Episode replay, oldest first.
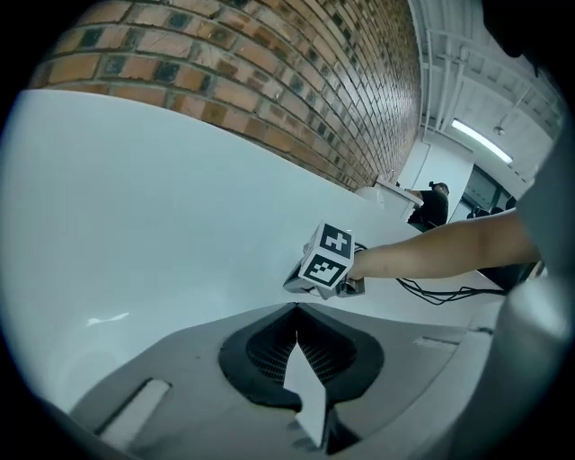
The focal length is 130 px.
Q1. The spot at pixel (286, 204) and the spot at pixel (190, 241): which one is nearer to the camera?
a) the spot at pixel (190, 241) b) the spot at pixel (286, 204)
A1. a

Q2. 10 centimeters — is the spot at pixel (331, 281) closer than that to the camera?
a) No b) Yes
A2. a

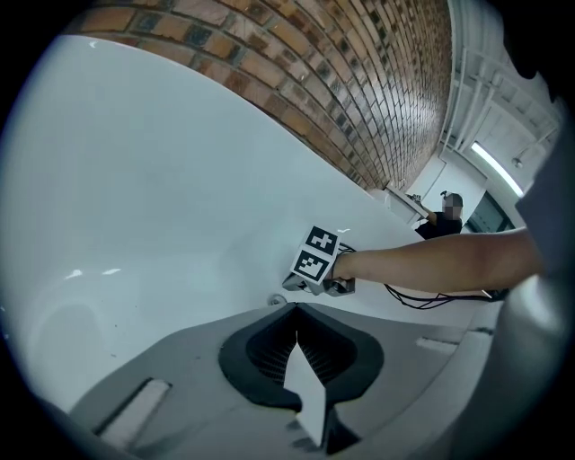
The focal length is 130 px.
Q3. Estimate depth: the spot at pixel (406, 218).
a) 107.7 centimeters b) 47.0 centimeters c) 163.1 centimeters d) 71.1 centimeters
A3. a

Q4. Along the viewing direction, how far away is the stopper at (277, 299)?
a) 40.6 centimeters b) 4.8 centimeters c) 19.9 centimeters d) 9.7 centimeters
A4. a

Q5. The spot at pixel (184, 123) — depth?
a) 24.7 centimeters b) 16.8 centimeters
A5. b

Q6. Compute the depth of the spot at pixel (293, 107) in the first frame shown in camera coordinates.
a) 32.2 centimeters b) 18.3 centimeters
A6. a

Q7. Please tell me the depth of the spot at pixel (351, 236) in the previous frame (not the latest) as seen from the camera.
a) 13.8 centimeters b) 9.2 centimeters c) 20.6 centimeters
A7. c

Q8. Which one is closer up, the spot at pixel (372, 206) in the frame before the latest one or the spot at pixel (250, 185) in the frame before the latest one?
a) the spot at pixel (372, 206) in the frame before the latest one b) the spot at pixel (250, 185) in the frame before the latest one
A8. b

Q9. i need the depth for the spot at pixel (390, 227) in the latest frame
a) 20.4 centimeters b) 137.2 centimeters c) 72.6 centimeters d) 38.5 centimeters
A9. d

